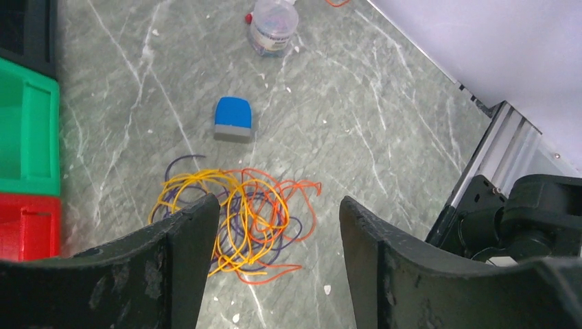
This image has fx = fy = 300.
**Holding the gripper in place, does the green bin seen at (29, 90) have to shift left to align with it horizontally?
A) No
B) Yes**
A)

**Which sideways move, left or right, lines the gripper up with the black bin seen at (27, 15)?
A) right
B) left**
B)

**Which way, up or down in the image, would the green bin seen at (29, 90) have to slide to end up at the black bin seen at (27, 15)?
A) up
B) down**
A)

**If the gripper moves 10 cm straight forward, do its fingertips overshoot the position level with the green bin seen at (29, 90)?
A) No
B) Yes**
A)

